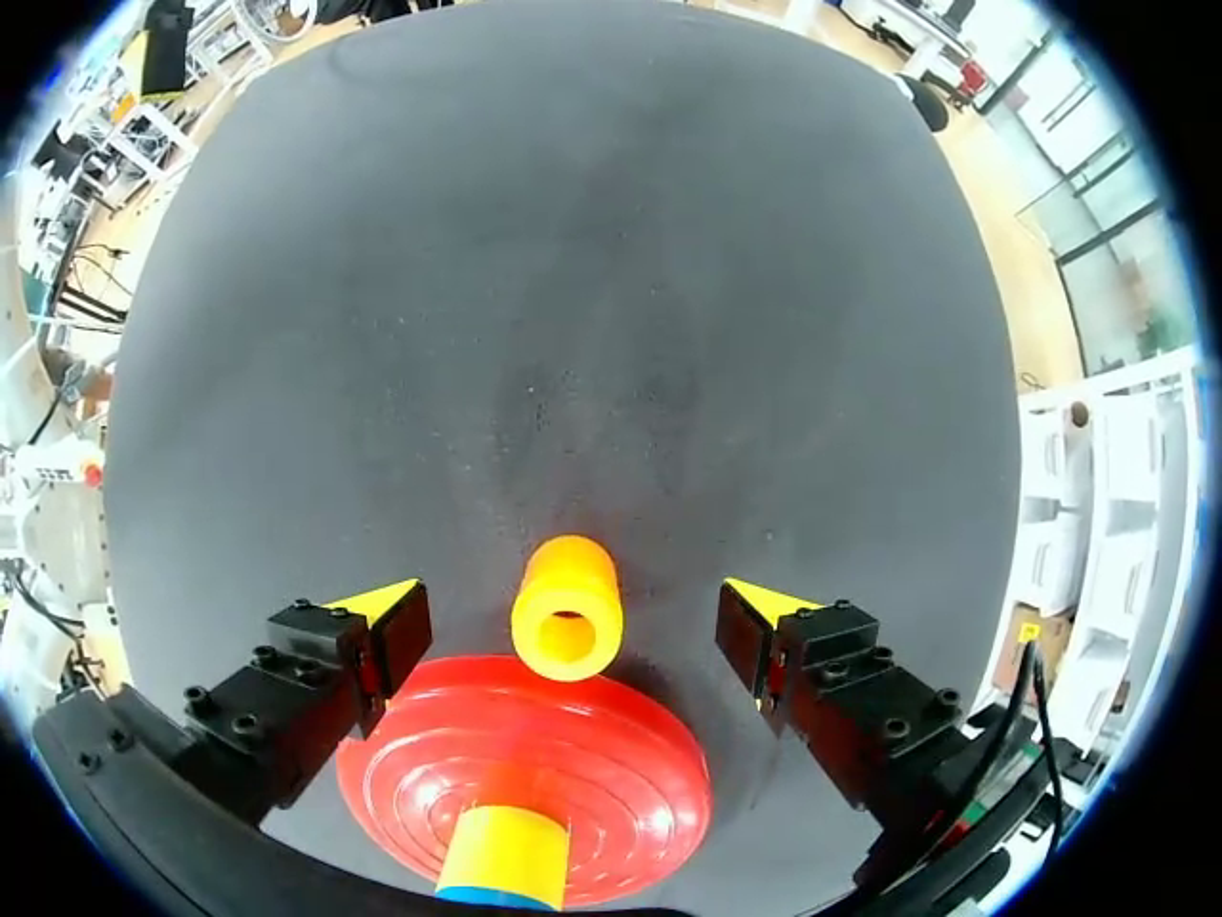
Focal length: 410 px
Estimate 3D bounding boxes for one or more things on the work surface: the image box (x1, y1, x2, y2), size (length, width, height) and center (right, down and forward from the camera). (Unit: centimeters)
- yellow plastic cylinder: [512, 535, 624, 682]; [3.0, 2.5, 4.9]; [-1.1, 3.9, 11.1] cm

